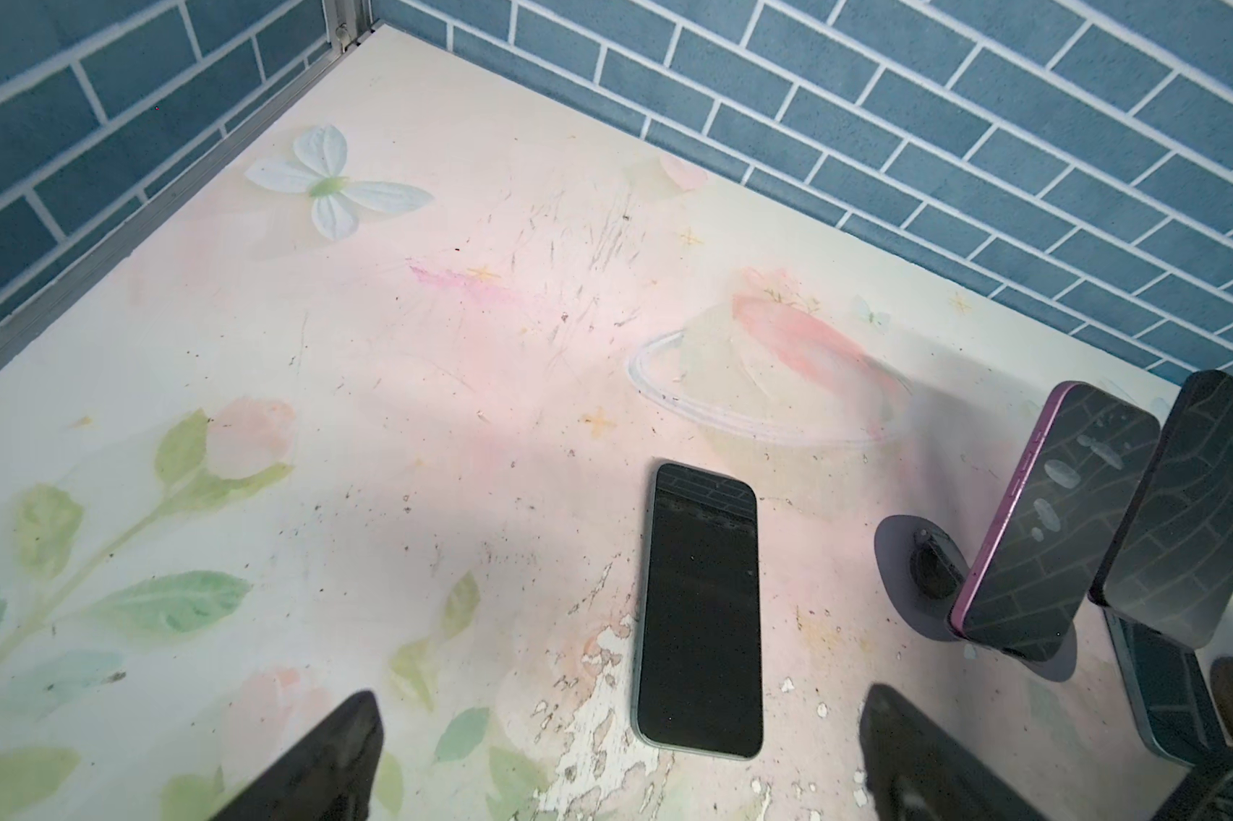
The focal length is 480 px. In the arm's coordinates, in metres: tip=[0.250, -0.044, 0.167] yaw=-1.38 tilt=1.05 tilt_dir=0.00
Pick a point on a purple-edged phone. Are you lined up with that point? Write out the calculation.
Purple-edged phone: at (1092, 443)
Going straight down, the gripper lands at: (501, 734)
Offset right in the image: about 0.292 m
Offset up in the image: about 0.125 m
Image right, in the arm's axes = (cos(yaw), sin(yaw)) = (cos(-1.38), sin(-1.38)) = (0.190, -0.982)
Image up, in the arm's axes = (-sin(yaw), cos(yaw)) = (0.982, 0.190)
Move = offset right * image right + offset up * image up = 0.292 * (0.190, -0.982) + 0.125 * (0.982, 0.190) = (0.178, -0.263) m
Goal = tip + move = (0.250, -0.044) + (0.178, -0.263) = (0.428, -0.307) m
Distance to move = sqrt(0.178^2 + (-0.263)^2) = 0.318 m
Lined up (within 0.02 m)? 0.318 >= 0.02, so no
